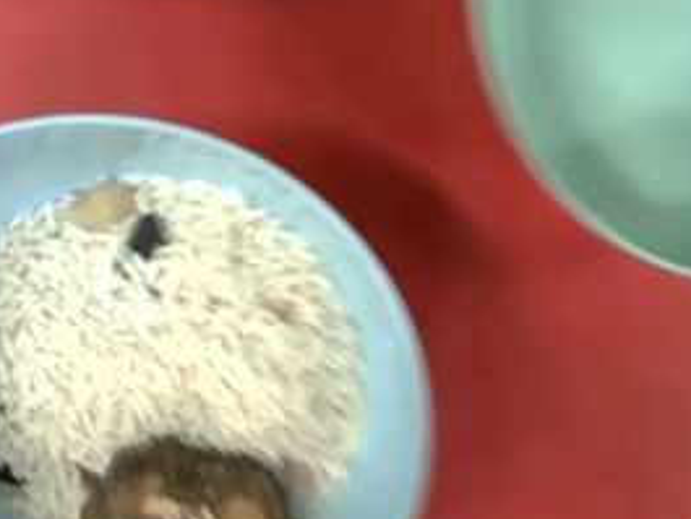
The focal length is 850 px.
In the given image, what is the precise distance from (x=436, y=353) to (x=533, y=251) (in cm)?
3.5

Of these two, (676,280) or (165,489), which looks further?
(676,280)

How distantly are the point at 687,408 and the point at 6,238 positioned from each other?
6.76 inches

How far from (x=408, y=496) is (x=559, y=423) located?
0.195ft

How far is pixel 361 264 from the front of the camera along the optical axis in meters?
0.166

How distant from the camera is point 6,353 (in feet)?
0.658

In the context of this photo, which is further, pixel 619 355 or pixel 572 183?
pixel 619 355

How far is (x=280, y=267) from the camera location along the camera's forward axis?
19.4 centimetres

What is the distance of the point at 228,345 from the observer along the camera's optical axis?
0.196 meters

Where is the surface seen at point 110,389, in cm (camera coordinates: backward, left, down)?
(-19.9, 5.3, 3.0)

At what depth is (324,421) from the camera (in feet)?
0.636

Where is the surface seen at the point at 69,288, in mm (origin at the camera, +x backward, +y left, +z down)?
(-201, 63, 7)

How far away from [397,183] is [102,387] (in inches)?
3.26

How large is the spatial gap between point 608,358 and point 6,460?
0.148 m

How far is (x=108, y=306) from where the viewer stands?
201 millimetres

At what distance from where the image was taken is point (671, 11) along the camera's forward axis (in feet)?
0.645

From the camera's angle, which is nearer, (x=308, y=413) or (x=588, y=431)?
(x=308, y=413)

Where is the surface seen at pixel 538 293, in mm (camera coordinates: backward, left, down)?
(-208, -48, 9)

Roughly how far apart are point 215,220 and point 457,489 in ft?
0.302

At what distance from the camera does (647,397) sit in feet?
0.702

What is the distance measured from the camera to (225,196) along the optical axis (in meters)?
0.191
